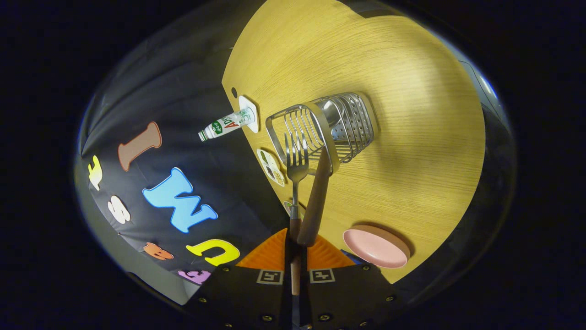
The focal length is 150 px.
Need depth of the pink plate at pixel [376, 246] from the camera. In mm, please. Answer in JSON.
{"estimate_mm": 281}
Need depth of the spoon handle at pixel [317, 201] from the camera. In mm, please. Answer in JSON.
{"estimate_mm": 109}
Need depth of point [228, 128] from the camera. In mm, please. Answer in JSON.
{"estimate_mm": 449}
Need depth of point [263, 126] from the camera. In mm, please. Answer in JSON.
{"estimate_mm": 476}
